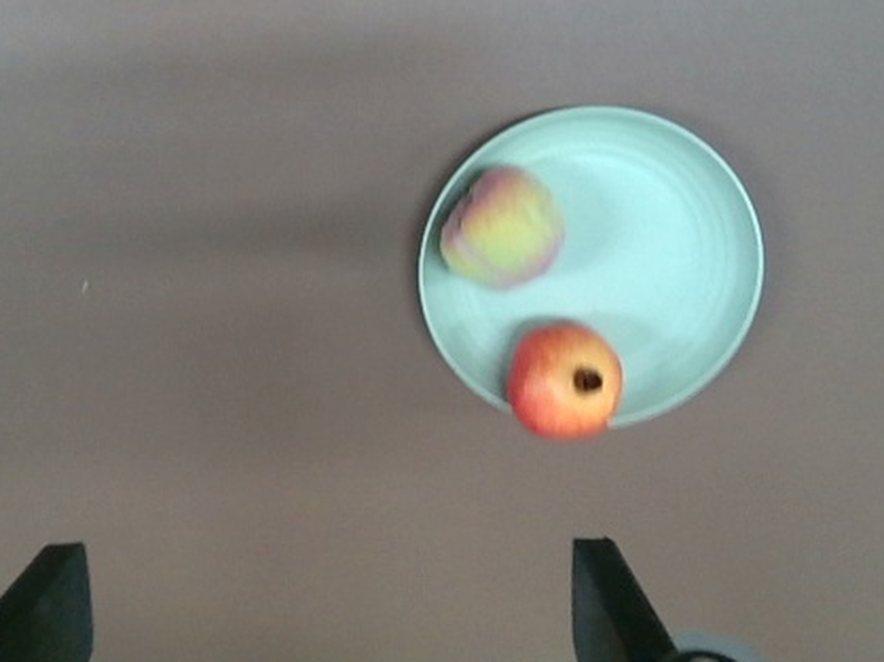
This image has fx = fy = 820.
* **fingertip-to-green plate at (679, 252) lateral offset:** right: 21.1 centimeters
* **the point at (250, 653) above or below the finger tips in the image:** below
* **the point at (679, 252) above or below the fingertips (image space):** above
